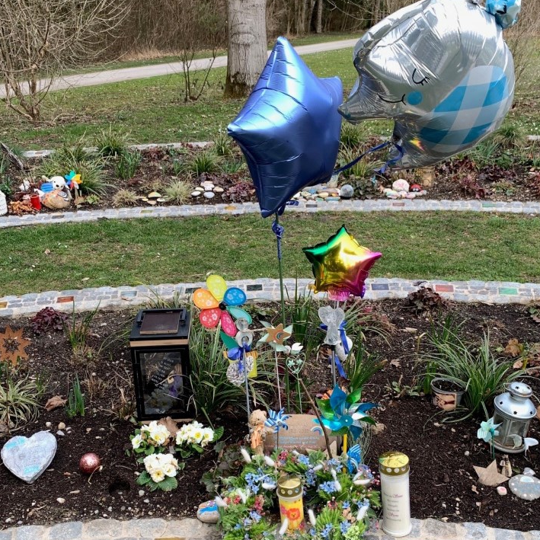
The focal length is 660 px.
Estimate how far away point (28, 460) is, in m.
3.383
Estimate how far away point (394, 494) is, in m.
2.904
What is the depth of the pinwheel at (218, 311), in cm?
302.1
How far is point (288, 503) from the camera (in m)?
2.824
